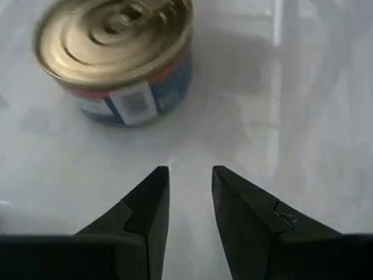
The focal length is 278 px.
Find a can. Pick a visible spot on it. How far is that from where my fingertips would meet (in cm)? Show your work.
Where the fingertips would meet: pixel (191, 177), depth ≈ 11.0 cm
Can: pixel (117, 44), depth ≈ 14.2 cm
Forward = object depth − fingertip depth = 14.2 − 11.0 = 3.2 cm
Right of the fingertips ≈ -3.5 cm
Down from the fingertips ≈ -6.2 cm
Total distance = √(forward² + right² + down²) = √(3.2² + (-3.5)² + (-6.2)²) = 7.8 cm
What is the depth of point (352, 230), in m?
0.118
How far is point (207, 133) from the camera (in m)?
0.152
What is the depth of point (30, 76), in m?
0.195
